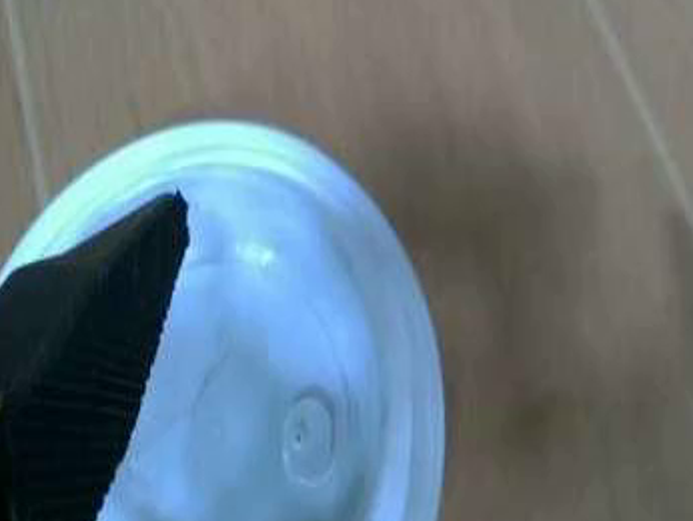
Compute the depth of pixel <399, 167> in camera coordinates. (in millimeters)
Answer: 168 mm
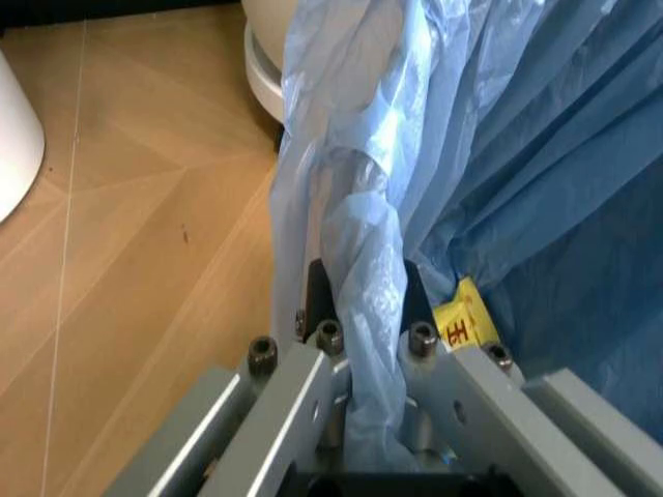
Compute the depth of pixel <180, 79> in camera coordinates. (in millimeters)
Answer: 766 mm
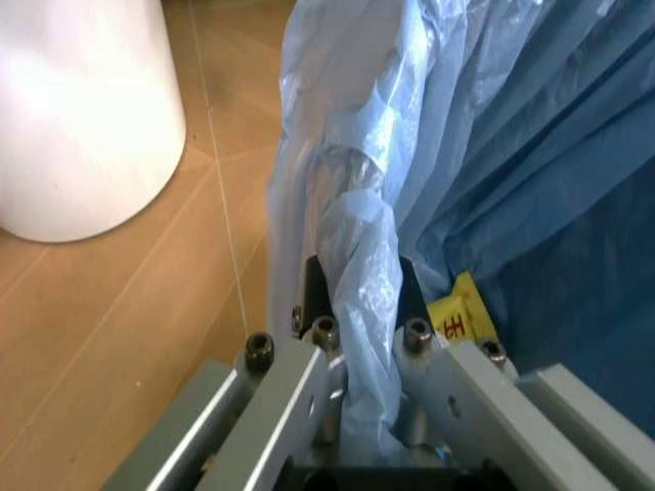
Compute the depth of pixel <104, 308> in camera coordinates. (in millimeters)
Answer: 499 mm
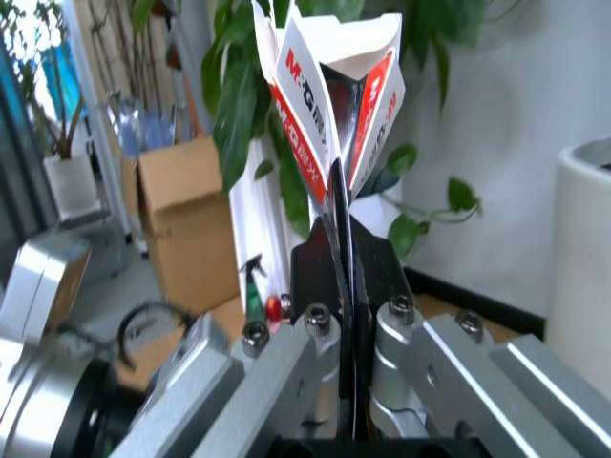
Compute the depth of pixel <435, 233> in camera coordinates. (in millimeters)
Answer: 1162 mm
